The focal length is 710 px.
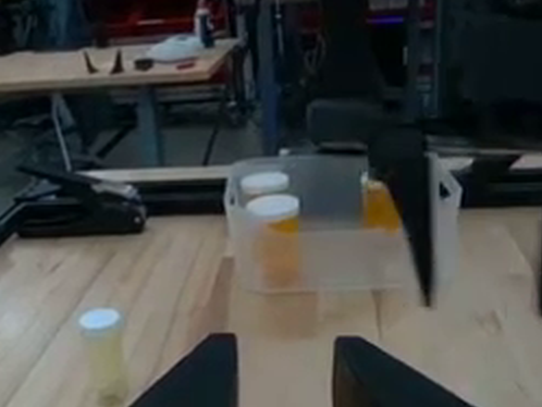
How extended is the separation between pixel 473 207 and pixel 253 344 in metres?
0.342

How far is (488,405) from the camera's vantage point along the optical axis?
1.448 feet

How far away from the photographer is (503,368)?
18.90 inches

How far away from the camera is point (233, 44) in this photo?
2.606 meters

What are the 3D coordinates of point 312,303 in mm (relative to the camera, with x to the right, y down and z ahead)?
(33, 83, 580)

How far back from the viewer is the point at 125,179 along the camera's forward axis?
90.0 cm

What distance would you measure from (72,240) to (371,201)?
317 mm

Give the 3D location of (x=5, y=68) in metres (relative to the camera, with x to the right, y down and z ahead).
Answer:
(-0.940, -0.475, 2.474)

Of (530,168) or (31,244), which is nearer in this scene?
(31,244)

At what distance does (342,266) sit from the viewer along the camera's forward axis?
1.928ft

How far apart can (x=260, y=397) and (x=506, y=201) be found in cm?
41.6

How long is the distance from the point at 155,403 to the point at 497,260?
60.2cm

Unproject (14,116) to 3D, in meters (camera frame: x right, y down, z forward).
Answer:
(-1.644, -0.554, 4.460)

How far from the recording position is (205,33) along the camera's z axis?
2.637 m

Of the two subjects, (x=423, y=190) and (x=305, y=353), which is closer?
(x=423, y=190)

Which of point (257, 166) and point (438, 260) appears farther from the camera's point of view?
point (257, 166)

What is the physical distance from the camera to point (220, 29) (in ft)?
8.919

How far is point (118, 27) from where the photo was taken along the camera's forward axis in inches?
143.21

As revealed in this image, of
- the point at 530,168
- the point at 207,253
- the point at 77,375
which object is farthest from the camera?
the point at 530,168

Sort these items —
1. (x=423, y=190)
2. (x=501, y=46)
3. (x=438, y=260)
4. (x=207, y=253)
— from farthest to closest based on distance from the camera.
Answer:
1. (x=207, y=253)
2. (x=438, y=260)
3. (x=423, y=190)
4. (x=501, y=46)

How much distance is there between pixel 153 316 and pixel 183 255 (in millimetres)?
120

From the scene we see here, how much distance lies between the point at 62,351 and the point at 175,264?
0.539 ft

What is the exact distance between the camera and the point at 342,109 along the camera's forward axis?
338 mm
